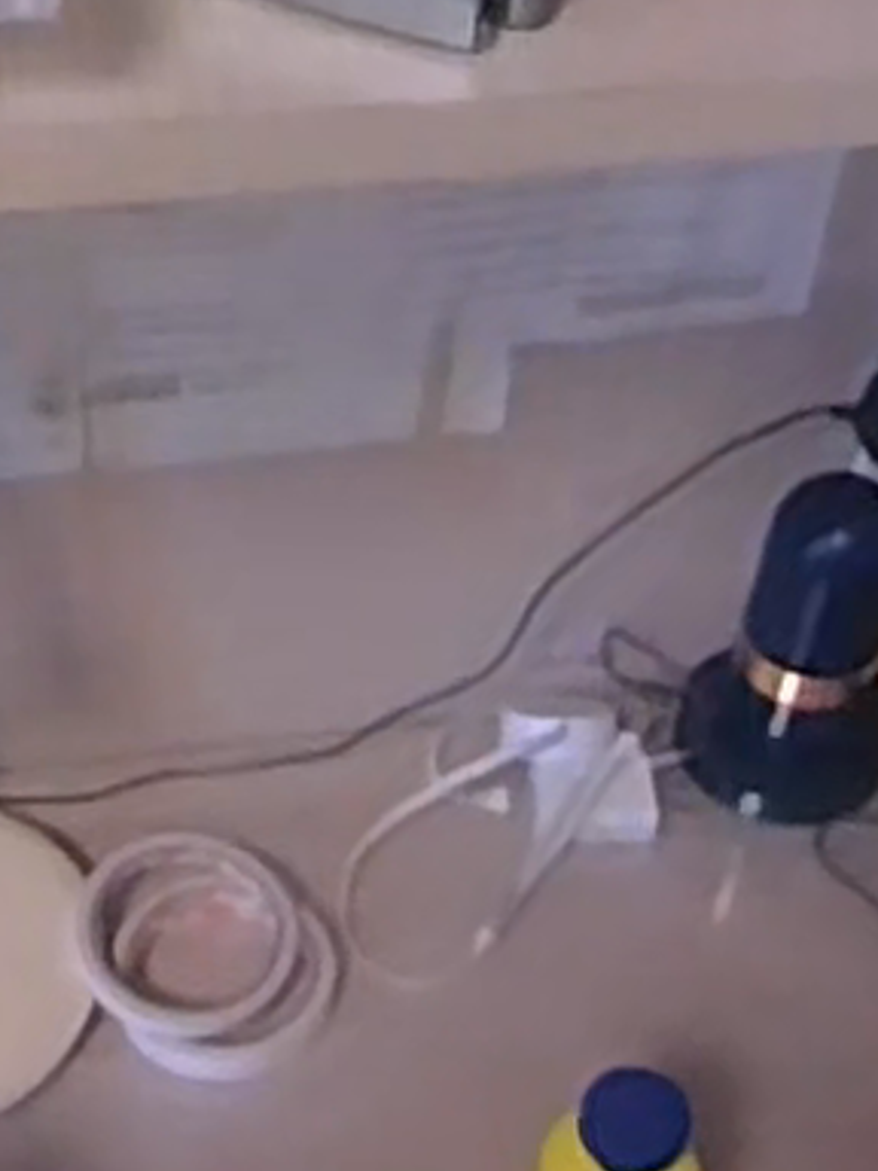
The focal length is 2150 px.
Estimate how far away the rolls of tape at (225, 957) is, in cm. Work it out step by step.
Edge pixels: (80, 959), (339, 959)
True span ≈ 10.8 cm
Apparent span = 339 − 80 = 259 px
Depth = focal length × true span ÷ apparent span = 2150 × 10.8 ÷ 259 = 89.7 cm
